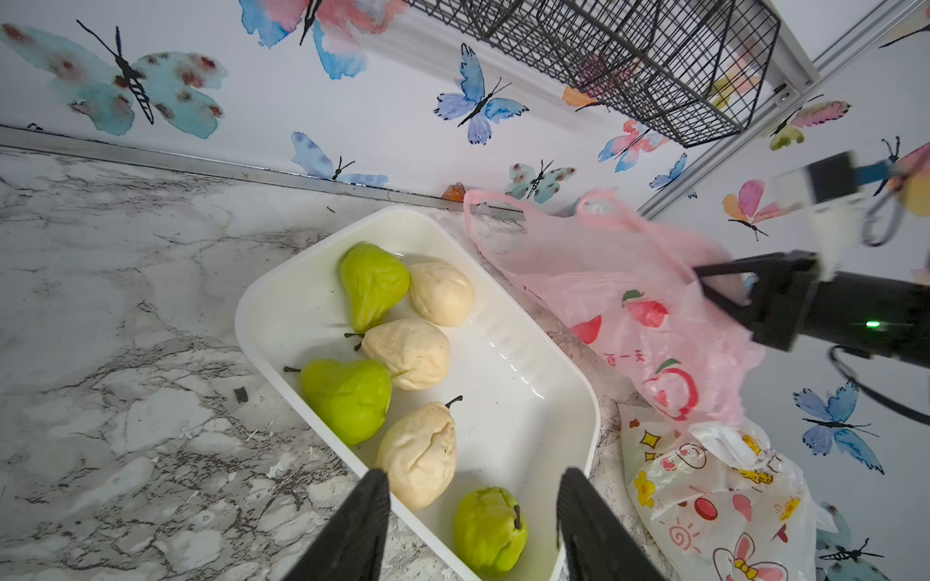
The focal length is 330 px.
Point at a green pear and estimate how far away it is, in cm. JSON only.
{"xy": [373, 273], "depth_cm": 33.7}
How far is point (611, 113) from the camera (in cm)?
53.2
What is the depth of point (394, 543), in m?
0.29
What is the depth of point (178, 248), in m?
0.32
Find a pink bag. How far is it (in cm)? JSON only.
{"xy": [683, 340], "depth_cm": 34.2}
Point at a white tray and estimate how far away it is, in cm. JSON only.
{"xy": [528, 416], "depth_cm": 42.5}
